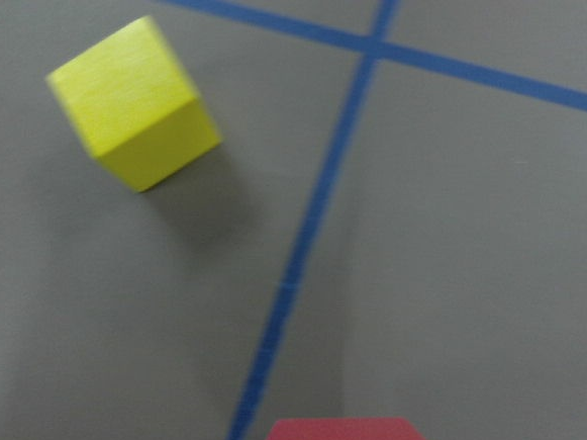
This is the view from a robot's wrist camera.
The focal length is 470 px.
Q1. For my lab report, what is the width of the yellow block at column 128, row 98?
A1. 0.055 m

